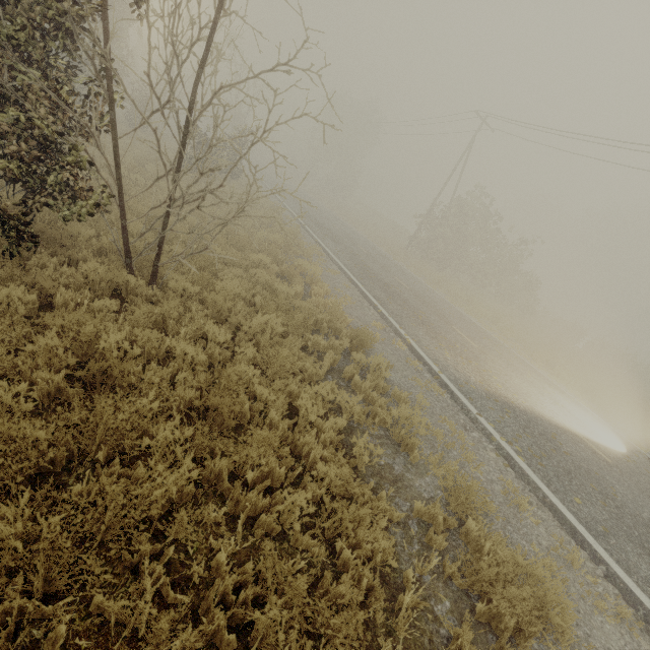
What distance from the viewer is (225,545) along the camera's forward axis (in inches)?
131

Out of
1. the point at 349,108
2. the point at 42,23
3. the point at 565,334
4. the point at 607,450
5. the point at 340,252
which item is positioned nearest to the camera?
the point at 42,23

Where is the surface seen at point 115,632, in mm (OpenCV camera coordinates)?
(-1633, 2393, 2531)

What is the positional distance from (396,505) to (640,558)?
4551 millimetres

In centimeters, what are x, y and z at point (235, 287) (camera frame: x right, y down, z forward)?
(-208, -86, 753)

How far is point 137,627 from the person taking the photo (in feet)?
8.55

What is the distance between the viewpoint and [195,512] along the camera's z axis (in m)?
3.28

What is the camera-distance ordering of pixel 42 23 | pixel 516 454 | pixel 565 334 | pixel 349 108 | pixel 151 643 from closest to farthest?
pixel 151 643 → pixel 42 23 → pixel 516 454 → pixel 565 334 → pixel 349 108

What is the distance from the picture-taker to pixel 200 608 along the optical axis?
9.20 ft

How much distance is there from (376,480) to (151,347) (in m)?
4.05

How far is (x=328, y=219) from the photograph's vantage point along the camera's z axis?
2614 centimetres

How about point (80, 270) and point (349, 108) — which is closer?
point (80, 270)

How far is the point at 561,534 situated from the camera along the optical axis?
539cm

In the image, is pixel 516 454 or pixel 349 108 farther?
pixel 349 108

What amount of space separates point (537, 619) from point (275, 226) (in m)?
14.0

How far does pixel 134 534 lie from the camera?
284 centimetres

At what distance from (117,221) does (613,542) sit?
12.2m

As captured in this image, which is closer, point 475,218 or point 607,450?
point 607,450

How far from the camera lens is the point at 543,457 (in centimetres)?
704

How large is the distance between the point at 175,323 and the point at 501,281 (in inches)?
1065
